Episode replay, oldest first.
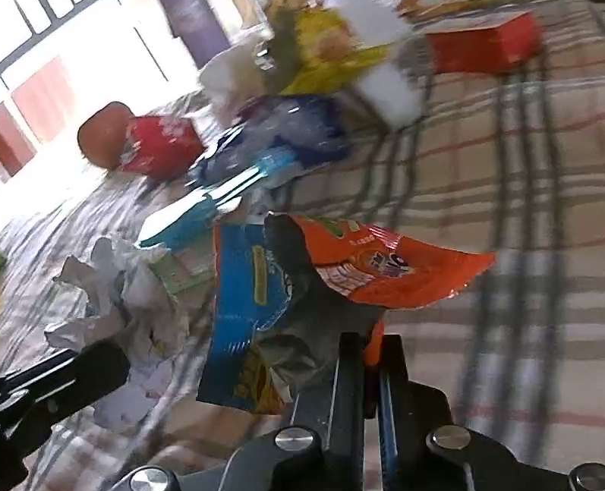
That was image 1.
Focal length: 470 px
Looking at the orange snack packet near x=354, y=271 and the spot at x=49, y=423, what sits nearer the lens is the orange snack packet near x=354, y=271.
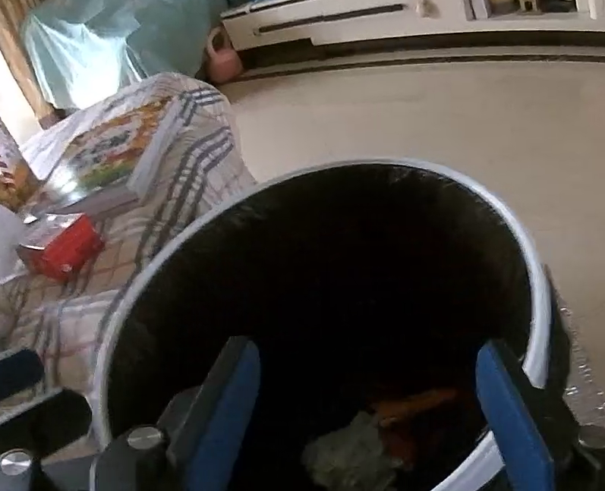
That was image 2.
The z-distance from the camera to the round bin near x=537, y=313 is 5.5 inches.
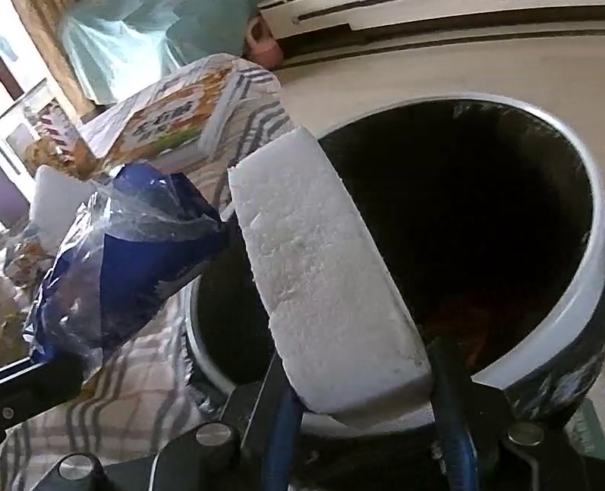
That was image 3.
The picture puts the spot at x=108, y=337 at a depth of 6.8 inches.
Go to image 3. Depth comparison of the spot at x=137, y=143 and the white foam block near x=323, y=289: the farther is the spot at x=137, y=143.
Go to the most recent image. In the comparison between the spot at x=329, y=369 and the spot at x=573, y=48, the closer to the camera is the spot at x=329, y=369.
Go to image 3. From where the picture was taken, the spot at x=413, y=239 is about 11.8 inches away.
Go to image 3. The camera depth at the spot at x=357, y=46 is 71.3 inches.
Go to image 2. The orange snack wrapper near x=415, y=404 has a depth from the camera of 11.3 inches.
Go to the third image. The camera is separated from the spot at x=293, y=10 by 73.2 inches.
